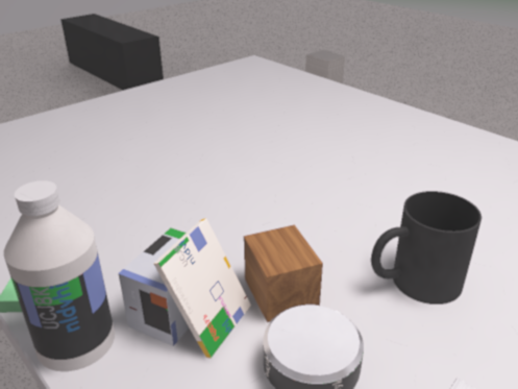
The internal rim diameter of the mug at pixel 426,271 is 69 millimeters.
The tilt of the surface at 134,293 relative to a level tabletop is 90 degrees.
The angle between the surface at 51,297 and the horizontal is 90 degrees.
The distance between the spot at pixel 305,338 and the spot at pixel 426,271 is 146 millimeters.
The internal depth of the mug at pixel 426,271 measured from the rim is 86 millimeters.
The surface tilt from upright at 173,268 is 27 degrees.
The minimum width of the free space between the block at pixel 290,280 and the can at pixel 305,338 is 19 millimeters.
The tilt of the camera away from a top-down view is 58 degrees.
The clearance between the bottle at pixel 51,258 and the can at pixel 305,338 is 140 millimeters.
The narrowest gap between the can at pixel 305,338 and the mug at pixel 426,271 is 67 millimeters.
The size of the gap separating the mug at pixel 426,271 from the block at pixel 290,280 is 53 millimeters.
